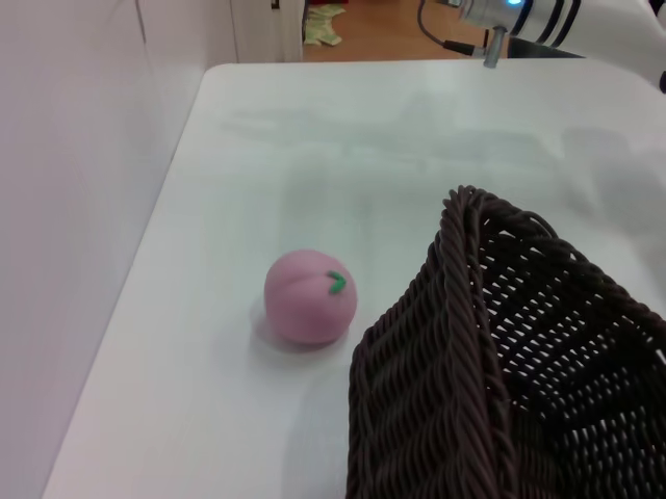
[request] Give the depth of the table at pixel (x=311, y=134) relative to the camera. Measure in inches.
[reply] About 25.9 in.
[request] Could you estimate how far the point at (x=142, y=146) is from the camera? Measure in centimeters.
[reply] About 53.9 cm.
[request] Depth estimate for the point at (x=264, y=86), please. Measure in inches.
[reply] About 29.1 in.
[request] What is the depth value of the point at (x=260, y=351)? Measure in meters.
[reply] About 0.444 m.
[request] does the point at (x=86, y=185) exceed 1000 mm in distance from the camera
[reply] No.
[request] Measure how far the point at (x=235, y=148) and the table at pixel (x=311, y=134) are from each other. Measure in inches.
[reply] About 3.1 in.
